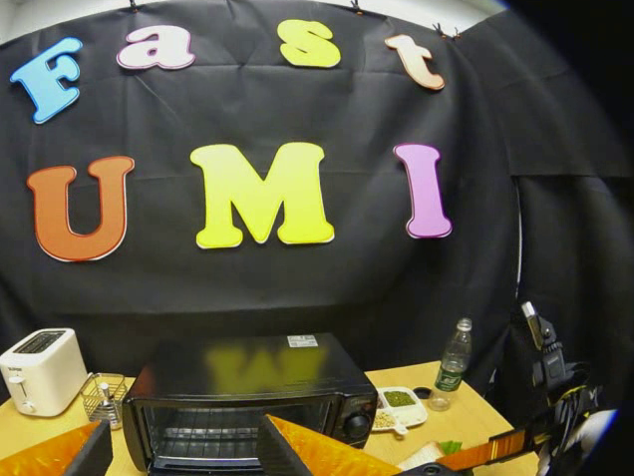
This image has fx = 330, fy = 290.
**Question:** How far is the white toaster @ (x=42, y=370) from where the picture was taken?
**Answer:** ~34.2 cm

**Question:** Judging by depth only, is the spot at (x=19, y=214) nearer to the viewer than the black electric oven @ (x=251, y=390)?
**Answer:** no

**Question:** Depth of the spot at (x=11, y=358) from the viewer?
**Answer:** ~31.6 cm

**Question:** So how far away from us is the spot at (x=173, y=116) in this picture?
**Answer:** ~69.7 cm

